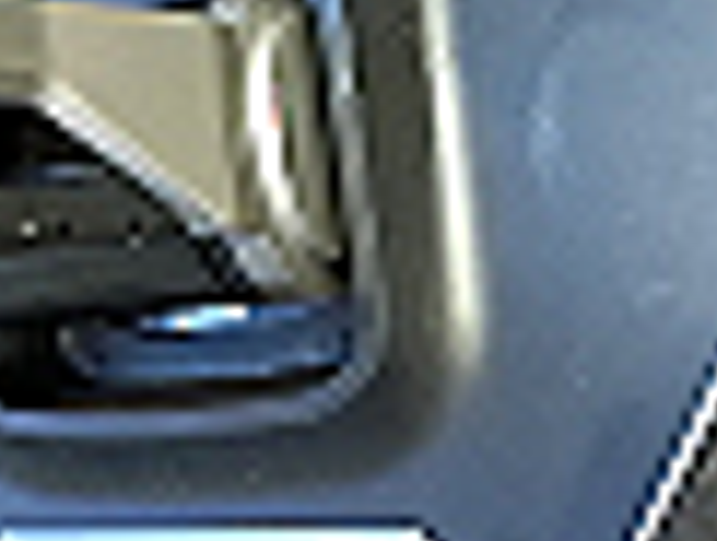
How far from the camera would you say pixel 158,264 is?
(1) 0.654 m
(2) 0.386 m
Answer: 2
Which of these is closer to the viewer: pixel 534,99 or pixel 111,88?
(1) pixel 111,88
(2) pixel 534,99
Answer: 1
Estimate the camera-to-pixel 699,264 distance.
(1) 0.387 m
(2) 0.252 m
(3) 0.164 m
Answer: 1
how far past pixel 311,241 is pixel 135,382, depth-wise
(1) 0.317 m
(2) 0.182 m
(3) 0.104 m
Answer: 3
